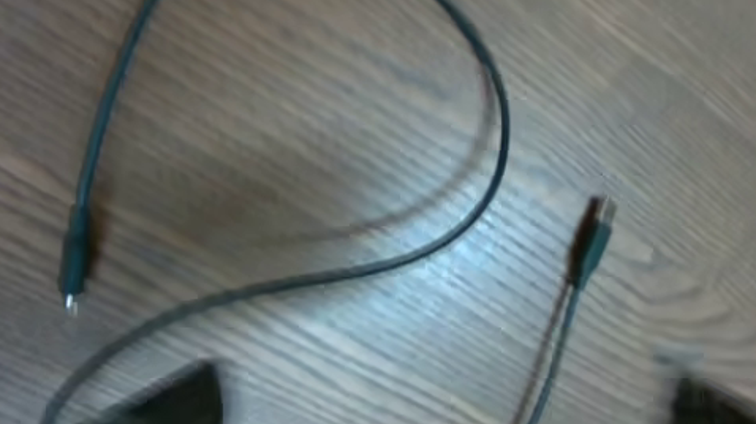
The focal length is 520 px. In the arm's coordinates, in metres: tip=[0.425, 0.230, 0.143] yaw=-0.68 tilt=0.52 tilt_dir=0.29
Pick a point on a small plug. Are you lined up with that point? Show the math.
Small plug: at (76, 236)
Going straight down, the gripper lands at: (349, 271)
Error right in the picture ≈ -0.108 m
Error up in the picture ≈ 0.018 m
Picture right, in the arm's axes = (cos(yaw), sin(yaw)) = (cos(-0.68), sin(-0.68)) = (0.778, -0.629)
Picture up, in the arm's axes = (-sin(yaw), cos(yaw)) = (0.629, 0.778)
Move = error right * picture right + error up * picture up = -0.108 * (0.778, -0.629) + 0.018 * (0.629, 0.778) = (-0.073, 0.082) m
Goal = tip + move = (0.425, 0.230) + (-0.073, 0.082) = (0.352, 0.312) m
Length of the move = sqrt((-0.073)^2 + 0.082^2) = 0.110 m
Lined up (within 0.02 m)? 0.110 >= 0.02, so no
